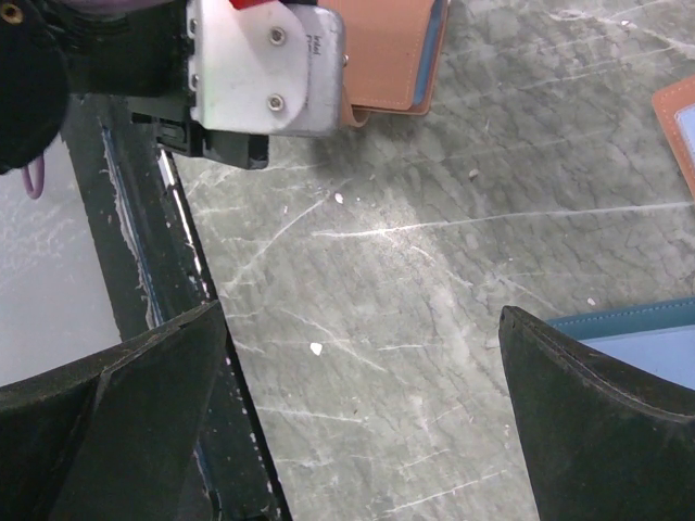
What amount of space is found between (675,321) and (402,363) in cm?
15.4

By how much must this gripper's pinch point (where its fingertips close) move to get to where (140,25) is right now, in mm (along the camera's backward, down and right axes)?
(-38, -110, -84)

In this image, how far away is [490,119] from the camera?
0.899 feet

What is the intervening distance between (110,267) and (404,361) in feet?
0.993

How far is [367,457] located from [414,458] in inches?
1.35

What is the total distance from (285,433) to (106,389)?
280 mm

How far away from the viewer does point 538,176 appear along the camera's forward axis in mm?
260

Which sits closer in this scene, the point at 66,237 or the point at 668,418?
the point at 668,418

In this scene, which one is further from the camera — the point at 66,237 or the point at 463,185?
the point at 66,237

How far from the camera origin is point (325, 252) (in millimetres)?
333

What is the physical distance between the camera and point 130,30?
18.7cm

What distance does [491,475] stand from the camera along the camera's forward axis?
272mm

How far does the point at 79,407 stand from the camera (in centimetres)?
8.2

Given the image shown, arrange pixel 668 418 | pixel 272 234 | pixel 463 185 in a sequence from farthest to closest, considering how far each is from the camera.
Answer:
pixel 272 234
pixel 463 185
pixel 668 418

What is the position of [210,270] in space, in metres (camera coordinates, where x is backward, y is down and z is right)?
(-0.391, 0.008, -0.111)

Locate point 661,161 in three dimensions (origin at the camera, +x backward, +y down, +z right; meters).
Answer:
(-0.228, -0.051, 0.160)

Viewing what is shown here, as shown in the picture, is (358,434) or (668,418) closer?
(668,418)

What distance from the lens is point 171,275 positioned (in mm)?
414

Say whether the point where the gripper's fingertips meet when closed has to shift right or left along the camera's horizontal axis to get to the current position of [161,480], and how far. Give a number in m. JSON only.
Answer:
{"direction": "left", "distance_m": 0.047}

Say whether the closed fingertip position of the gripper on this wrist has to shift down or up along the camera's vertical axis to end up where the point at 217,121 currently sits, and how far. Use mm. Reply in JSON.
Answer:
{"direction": "up", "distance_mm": 63}

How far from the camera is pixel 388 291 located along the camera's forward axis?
308mm

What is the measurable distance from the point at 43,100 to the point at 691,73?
272mm

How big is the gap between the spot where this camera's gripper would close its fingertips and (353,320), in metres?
0.173

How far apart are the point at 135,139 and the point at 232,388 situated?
9.55 inches

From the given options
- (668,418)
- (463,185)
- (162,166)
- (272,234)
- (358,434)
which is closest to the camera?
(668,418)

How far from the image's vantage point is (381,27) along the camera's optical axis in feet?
0.936

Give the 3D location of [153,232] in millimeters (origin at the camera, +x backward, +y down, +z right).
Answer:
(-426, -24, -170)
